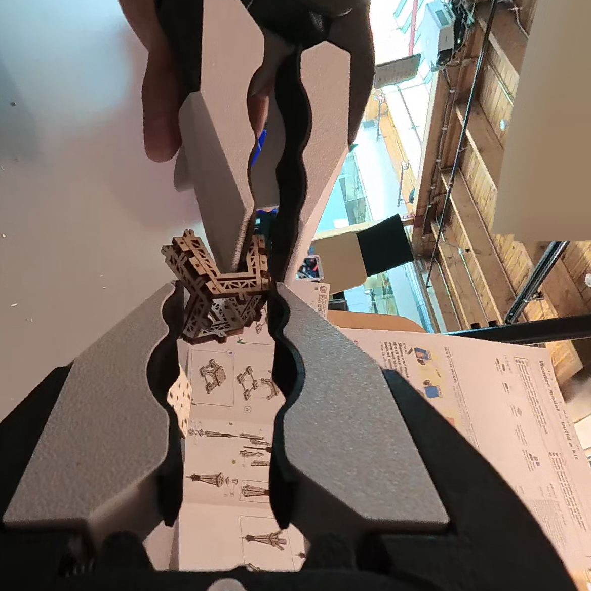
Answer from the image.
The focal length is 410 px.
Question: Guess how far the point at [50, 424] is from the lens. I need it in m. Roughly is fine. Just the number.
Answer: 0.07

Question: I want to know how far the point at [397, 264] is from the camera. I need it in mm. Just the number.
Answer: 2067

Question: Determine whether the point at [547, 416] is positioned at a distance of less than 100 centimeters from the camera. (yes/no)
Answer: yes

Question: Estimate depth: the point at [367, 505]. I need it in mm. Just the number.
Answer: 66

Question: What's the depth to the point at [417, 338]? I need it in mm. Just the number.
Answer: 589

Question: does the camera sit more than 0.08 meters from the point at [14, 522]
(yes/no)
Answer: no

